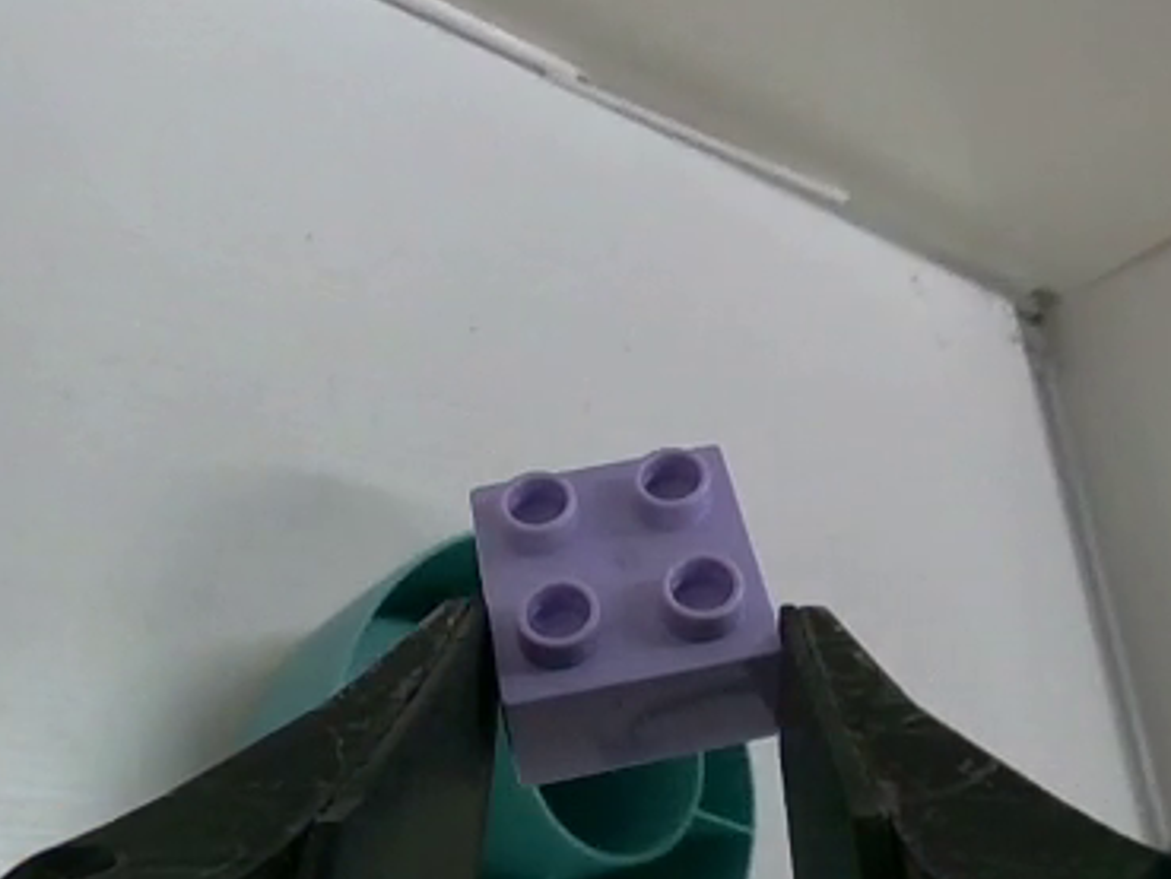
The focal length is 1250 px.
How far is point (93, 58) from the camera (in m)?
0.454
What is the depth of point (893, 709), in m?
0.106
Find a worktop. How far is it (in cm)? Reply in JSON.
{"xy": [39, 353], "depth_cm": 40.1}
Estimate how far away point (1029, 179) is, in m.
0.790
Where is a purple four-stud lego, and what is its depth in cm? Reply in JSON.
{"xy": [626, 582], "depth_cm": 14.2}
